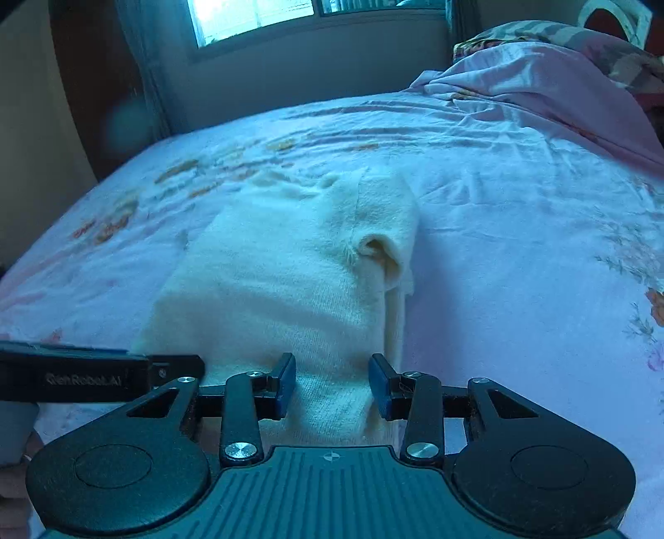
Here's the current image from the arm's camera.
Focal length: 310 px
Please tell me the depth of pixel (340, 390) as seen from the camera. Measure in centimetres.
13.9 cm
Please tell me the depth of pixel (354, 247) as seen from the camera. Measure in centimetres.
18.5 cm
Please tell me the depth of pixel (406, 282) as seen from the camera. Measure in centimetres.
19.5 cm
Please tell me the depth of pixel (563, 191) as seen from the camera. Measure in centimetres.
28.4 cm
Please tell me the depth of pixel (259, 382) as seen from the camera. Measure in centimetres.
9.8 cm
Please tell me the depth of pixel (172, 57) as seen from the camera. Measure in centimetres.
140.3 cm
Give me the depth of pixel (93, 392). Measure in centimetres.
10.4 cm
